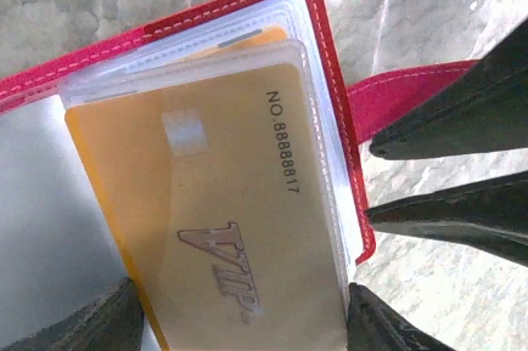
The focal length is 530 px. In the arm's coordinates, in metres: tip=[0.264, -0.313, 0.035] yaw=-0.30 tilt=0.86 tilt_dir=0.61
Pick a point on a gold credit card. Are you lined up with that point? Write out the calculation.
Gold credit card: pixel (198, 153)
Spot straight below the gripper: (246, 291)
Gap right in the image ≈ -0.019 m
Gap up in the image ≈ 0.041 m
Image right, in the arm's axes = (cos(yaw), sin(yaw)) = (cos(-0.30), sin(-0.30)) = (0.955, -0.296)
Image up, in the arm's axes = (-sin(yaw), cos(yaw)) = (0.296, 0.955)
Move = gap right × image right + gap up × image up = -0.019 × (0.955, -0.296) + 0.041 × (0.296, 0.955) = (-0.006, 0.045) m
Goal = tip + move = (0.264, -0.313) + (-0.006, 0.045) = (0.258, -0.268) m
Distance to move = √((-0.006)² + 0.045²) = 0.045 m
Lined up (within 0.02 m)? 0.045 ≥ 0.02, so no
